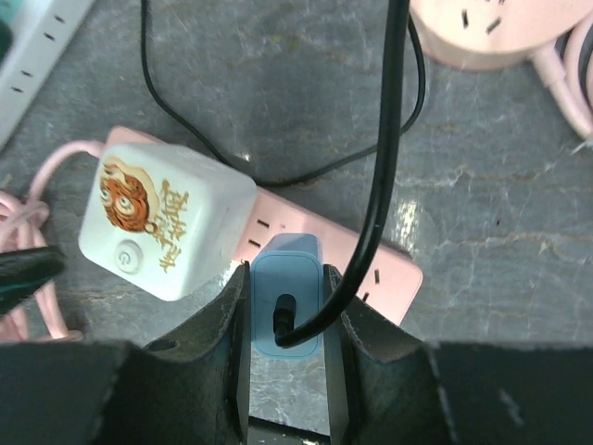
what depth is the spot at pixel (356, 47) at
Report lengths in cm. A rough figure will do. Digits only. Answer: 21
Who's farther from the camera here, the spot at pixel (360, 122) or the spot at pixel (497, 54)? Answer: spot at pixel (360, 122)
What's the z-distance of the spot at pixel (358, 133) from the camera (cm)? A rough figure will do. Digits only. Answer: 22
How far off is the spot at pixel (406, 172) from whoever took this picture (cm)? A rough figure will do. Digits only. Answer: 22
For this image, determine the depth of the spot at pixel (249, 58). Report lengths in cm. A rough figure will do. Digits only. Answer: 22
